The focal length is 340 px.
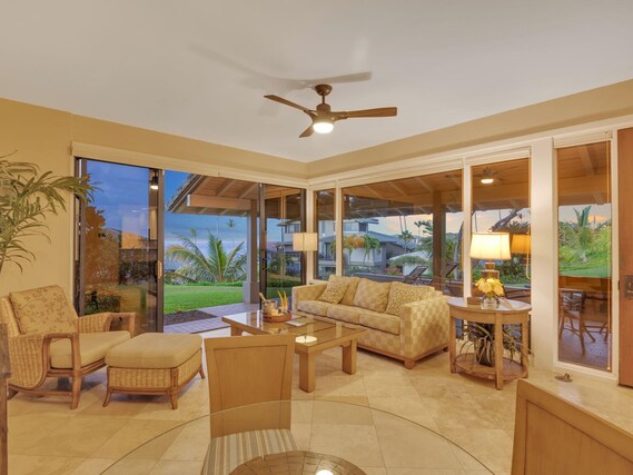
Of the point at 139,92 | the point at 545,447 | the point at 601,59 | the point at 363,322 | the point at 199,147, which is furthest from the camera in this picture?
the point at 199,147

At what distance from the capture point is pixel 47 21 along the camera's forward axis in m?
2.24

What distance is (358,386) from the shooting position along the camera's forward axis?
10.3ft

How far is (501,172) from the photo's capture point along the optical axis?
3.95 metres

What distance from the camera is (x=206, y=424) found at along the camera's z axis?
170 cm

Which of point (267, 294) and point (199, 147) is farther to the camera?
point (267, 294)

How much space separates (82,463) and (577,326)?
170 inches

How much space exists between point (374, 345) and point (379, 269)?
1.65 metres

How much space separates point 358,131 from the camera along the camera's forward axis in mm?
4476

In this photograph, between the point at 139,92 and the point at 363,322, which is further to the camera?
the point at 363,322

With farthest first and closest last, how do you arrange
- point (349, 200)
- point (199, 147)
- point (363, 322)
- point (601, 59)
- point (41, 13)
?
point (349, 200), point (199, 147), point (363, 322), point (601, 59), point (41, 13)

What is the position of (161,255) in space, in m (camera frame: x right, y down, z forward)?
(-2.02, 0.23, 4.42)

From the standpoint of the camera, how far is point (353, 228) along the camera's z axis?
5.69m

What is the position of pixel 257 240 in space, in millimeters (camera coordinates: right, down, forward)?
(-1013, 59, 5831)

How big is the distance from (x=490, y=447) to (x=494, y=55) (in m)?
2.81

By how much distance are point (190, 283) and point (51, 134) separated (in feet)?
16.4

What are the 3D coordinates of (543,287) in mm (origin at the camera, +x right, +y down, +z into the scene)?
(2358, 521, 3545)

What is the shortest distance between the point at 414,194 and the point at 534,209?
158 centimetres

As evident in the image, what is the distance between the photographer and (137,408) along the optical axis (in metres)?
2.70

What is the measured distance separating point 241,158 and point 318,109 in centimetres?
253

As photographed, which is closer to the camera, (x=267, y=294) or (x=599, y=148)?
(x=599, y=148)

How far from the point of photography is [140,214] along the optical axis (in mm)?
4348

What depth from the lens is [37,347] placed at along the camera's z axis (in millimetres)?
2676
